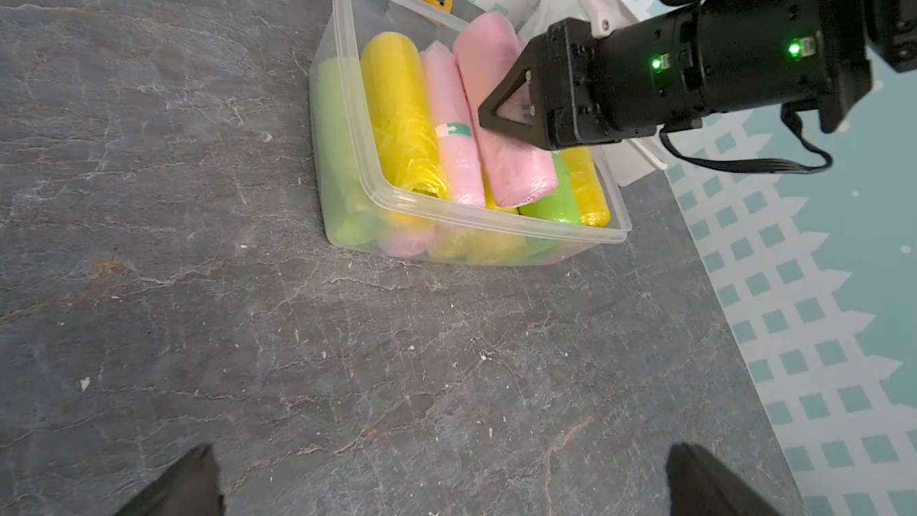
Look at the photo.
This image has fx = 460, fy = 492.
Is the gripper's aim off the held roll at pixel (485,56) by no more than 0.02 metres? no
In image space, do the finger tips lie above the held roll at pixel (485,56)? no
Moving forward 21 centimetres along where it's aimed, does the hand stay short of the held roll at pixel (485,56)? yes
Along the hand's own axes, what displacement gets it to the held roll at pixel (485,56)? right: 0.037 metres; up: 0.033 metres; forward: 0.309 metres
